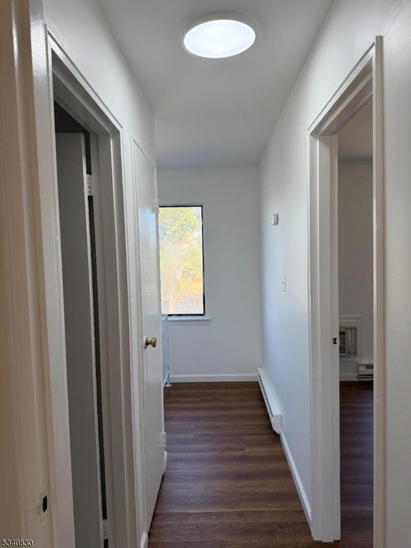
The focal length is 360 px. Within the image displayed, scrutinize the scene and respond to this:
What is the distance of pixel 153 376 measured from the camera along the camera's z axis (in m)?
2.17

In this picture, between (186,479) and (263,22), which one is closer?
(263,22)

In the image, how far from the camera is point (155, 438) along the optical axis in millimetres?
2186

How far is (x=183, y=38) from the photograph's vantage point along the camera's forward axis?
4.92 feet

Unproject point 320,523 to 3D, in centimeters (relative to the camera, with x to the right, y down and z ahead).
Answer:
(57, 124, 181)

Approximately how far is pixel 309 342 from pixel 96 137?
4.53 ft

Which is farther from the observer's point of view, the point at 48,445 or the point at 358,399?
the point at 358,399

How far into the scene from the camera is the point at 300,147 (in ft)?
6.39

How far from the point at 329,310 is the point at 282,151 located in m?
1.27

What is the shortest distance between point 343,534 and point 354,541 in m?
0.06

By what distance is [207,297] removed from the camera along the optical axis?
164 inches

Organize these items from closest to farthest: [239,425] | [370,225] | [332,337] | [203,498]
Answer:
1. [332,337]
2. [203,498]
3. [239,425]
4. [370,225]

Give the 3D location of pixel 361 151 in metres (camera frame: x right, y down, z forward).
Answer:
(1.56, -1.22, 3.62)

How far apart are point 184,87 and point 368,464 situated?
2.67 metres

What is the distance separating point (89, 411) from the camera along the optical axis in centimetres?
155

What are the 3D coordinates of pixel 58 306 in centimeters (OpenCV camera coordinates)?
(-34, 7, 83)

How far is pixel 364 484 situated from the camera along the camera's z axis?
225cm

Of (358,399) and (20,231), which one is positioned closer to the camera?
(20,231)

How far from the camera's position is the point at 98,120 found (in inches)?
53.9

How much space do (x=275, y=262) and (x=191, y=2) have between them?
1.95 m

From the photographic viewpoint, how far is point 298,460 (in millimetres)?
2189

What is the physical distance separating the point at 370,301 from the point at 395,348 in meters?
3.45

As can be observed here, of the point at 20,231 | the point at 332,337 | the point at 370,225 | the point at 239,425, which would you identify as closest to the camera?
the point at 20,231
